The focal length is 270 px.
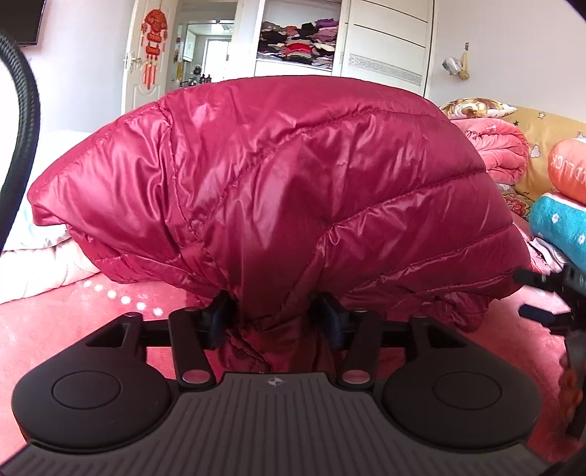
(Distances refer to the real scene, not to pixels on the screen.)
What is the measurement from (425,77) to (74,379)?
2.582m

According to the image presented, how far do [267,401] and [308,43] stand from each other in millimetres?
2412

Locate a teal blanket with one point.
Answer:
(560, 227)

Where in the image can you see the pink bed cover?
(73,330)

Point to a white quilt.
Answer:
[44, 264]

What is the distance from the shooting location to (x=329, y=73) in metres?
1.918

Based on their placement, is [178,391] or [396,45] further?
[396,45]

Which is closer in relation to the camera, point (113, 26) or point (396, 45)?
point (113, 26)

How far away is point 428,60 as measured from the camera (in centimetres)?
173.3

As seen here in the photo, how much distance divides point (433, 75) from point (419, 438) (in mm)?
2581

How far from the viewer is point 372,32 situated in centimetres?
167.7

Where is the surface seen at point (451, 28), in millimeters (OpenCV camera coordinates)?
(1392, -1645, 1391)

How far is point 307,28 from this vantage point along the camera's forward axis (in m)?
1.810

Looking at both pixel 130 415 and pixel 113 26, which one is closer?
pixel 130 415

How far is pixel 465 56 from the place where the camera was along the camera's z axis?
4.107 feet

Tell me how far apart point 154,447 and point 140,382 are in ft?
0.065

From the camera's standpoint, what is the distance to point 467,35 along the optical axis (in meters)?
1.232

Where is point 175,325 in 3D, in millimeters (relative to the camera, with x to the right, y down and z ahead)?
(-35, 31, 84)

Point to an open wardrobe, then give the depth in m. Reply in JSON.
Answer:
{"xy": [297, 37], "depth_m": 1.842}

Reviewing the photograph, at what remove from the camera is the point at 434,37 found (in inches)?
63.68

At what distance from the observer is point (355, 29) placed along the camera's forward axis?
168.2cm
